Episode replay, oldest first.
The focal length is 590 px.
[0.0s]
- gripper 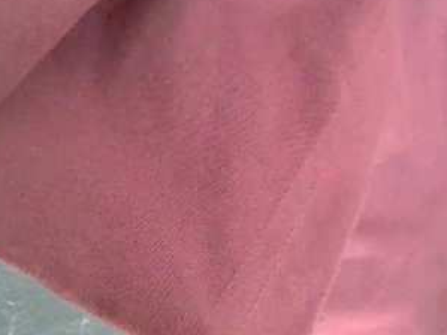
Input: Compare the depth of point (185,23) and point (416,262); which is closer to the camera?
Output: The closer one is point (185,23).
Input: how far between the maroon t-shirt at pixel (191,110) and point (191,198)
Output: It's about 26 millimetres.
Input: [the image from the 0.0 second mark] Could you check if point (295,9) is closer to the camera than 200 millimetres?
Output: Yep.
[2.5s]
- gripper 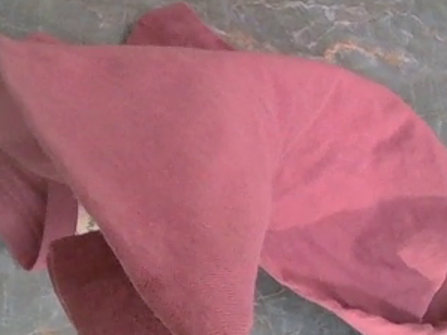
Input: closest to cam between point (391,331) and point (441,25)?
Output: Going with point (391,331).
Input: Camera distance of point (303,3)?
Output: That's 404 millimetres.
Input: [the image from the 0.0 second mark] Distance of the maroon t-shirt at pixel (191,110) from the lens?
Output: Close to 152 millimetres.
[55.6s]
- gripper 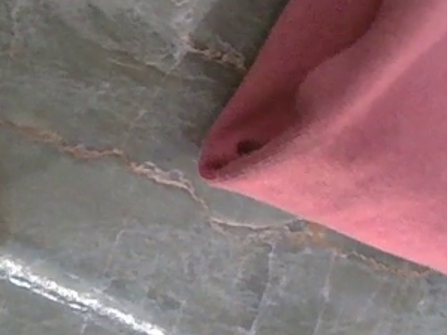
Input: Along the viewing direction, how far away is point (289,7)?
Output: Point (289,7) sits about 114 millimetres away.
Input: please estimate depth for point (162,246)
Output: Close to 128 millimetres.
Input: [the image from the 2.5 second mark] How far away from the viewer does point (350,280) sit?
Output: Estimated at 372 millimetres.
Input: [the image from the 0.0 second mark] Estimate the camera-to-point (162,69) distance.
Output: Around 155 millimetres.
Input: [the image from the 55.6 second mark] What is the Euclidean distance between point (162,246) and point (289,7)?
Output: I'd say 56 millimetres.
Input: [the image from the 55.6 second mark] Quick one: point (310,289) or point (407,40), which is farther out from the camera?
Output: Farther: point (310,289)
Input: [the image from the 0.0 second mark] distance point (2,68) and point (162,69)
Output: ~40 millimetres
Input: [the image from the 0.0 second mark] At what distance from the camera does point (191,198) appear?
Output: Roughly 138 millimetres.
